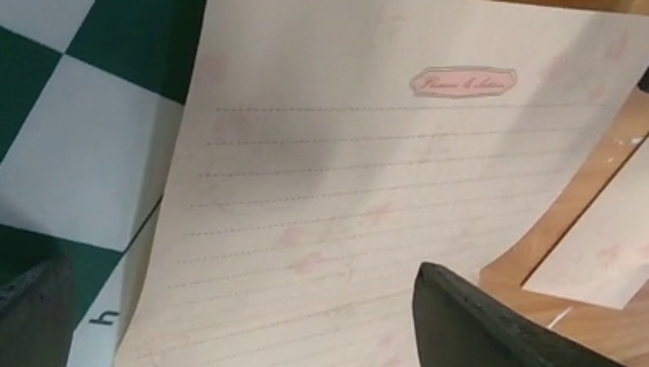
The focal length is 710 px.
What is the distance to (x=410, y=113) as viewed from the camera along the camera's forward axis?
6.61 inches

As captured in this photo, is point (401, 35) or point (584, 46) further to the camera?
point (584, 46)

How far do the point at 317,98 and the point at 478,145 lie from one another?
2.33 inches

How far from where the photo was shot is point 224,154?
0.15 m

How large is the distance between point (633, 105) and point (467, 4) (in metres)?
0.12

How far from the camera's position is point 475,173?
199 mm

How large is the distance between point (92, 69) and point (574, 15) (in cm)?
11.5

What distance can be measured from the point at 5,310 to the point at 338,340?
0.455 feet

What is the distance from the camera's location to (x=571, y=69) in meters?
0.19

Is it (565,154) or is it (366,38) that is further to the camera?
(565,154)

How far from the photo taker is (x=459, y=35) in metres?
0.16

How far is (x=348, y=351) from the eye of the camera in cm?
23.6

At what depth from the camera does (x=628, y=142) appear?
26.7 centimetres

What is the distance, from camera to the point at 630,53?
7.85 inches

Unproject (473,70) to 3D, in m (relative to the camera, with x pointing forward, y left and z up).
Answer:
(0.170, -0.034, 0.026)

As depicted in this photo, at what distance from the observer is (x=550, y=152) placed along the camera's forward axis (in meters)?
0.21

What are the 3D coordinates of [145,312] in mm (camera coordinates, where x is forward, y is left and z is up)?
(168, 44, -31)

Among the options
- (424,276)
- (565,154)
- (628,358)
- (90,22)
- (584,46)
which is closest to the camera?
(90,22)

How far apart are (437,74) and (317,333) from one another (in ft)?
0.31

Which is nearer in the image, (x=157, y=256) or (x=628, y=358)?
(x=157, y=256)

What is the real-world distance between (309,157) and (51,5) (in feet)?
0.22

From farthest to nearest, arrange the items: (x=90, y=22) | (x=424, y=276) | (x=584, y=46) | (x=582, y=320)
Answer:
(x=582, y=320)
(x=584, y=46)
(x=424, y=276)
(x=90, y=22)

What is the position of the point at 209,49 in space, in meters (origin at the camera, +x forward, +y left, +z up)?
(0.129, 0.021, 0.025)
